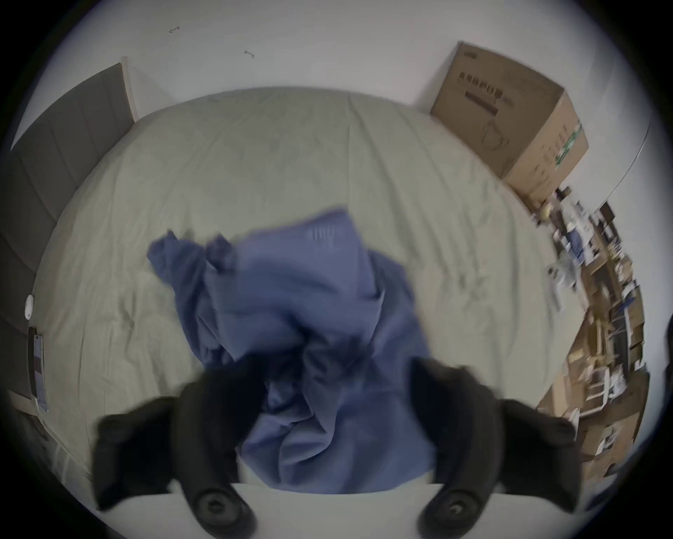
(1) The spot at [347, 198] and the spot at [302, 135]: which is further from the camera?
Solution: the spot at [302, 135]
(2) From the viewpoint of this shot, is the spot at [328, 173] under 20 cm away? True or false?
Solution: false
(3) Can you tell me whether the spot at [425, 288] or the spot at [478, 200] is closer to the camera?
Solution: the spot at [425, 288]
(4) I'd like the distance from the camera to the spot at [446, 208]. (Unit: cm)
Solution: 31 cm
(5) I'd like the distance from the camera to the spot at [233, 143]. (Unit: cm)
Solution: 29 cm
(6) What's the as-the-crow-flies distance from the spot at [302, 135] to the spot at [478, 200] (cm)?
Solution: 42 cm
